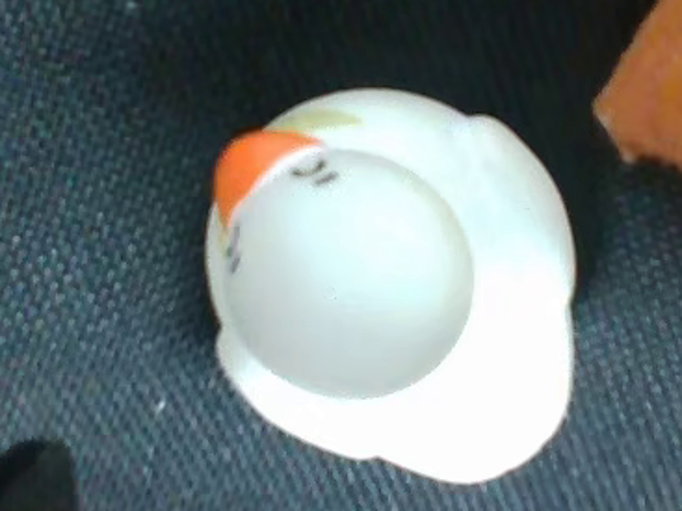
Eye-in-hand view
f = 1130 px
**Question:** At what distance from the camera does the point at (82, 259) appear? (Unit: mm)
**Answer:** Around 151 millimetres.

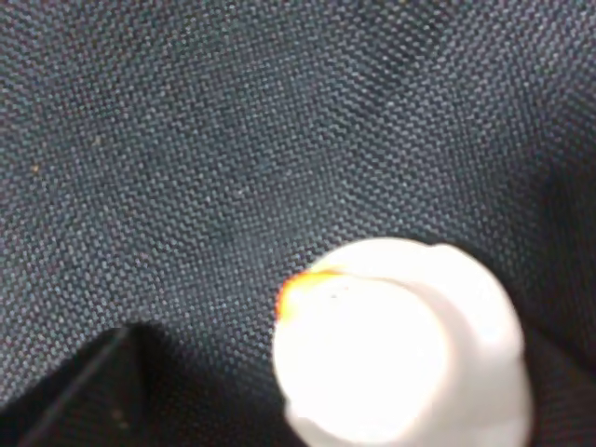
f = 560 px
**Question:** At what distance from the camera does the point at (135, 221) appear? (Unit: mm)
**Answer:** Around 119 millimetres.

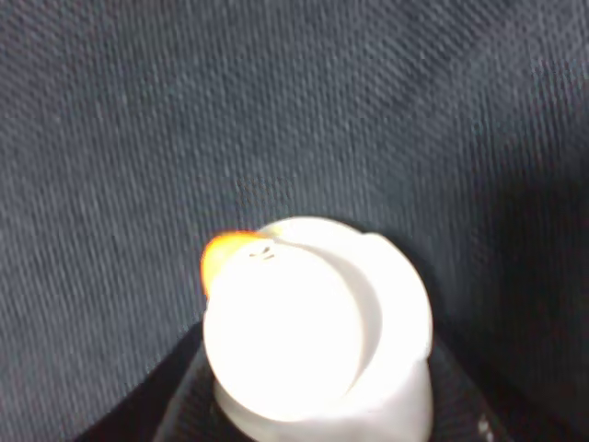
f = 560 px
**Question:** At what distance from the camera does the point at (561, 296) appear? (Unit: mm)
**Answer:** Around 119 millimetres.

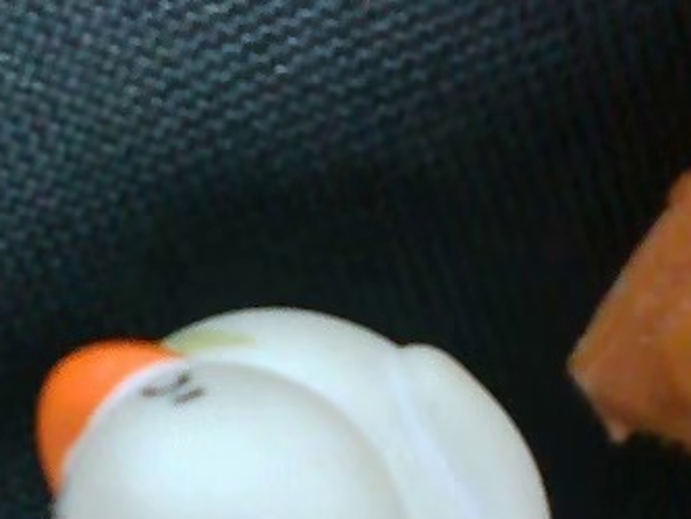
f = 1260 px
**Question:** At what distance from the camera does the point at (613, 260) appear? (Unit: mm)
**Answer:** Around 123 millimetres.

